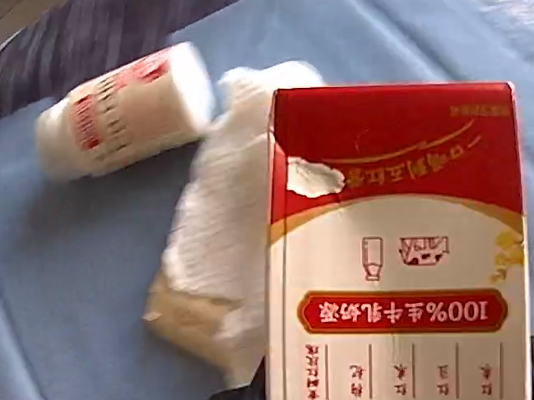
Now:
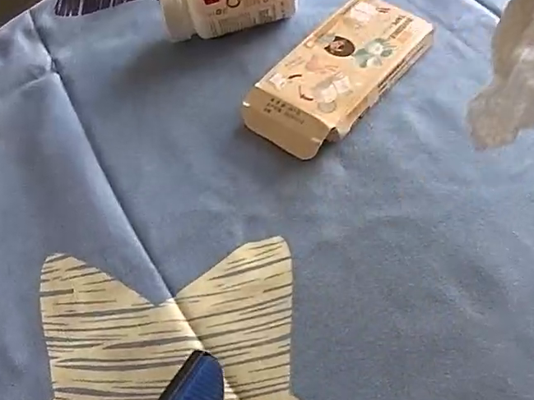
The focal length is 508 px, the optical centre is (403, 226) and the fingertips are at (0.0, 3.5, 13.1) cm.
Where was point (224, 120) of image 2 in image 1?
[130, 303]
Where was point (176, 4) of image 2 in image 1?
[54, 143]
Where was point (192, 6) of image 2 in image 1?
[74, 145]
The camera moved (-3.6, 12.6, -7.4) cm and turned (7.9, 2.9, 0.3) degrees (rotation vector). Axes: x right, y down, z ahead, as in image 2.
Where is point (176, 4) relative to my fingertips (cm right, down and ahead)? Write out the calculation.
In image 1: (54, 143)
Lens distortion: too large to triangulate
Depth ≈ 26.5 cm
Right of the camera ≈ -13.8 cm
Down from the camera ≈ -13.5 cm
Offset = (right, down, depth) - fingertips = (-13.8, -13.5, 26.5) - (0.0, 3.5, 13.1) = (-13.8, -17.0, 13.4) cm
Between the fingers? no
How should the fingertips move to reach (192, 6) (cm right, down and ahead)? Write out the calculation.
In image 1: (74, 145)
Lens distortion: too large to triangulate
Depth ≈ 26.7 cm
Right of the camera ≈ -12.7 cm
Down from the camera ≈ -13.3 cm
Offset = (right, down, depth) - fingertips = (-12.7, -13.3, 26.7) - (0.0, 3.5, 13.1) = (-12.7, -16.8, 13.6) cm
Between the fingers? no
